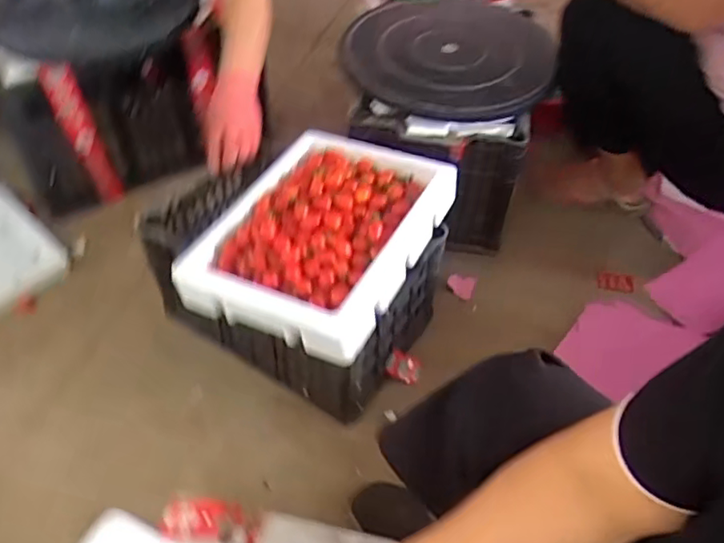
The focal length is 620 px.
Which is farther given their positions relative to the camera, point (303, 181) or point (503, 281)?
point (503, 281)

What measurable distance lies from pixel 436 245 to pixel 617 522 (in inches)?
20.95

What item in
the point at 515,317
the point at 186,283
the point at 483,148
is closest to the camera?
the point at 186,283

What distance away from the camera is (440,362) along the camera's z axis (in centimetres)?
104.4

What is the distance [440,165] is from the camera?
0.912 m

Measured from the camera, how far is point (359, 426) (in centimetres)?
92.7

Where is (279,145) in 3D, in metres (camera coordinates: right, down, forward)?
(-0.169, -0.258, 1.266)

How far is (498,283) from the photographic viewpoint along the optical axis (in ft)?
3.721

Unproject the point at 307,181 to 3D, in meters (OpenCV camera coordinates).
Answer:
(-0.078, -0.128, 0.878)

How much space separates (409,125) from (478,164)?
129 mm

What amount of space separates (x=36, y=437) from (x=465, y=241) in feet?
2.615

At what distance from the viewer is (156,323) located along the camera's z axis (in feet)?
3.372

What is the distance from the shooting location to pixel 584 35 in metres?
0.933

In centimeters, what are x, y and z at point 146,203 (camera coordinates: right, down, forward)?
(-38.4, -12.2, 110.7)

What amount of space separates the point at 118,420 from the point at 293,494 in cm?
29.6

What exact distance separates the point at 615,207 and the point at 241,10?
2.516ft

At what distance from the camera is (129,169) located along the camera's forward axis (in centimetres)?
123.6

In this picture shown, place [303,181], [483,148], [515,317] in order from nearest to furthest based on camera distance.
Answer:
[303,181] < [483,148] < [515,317]

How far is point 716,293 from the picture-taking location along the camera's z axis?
101.6 cm

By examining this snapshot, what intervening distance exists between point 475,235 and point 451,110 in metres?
0.279

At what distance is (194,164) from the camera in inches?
49.98

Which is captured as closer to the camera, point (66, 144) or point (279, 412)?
point (279, 412)

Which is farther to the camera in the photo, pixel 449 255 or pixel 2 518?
pixel 449 255
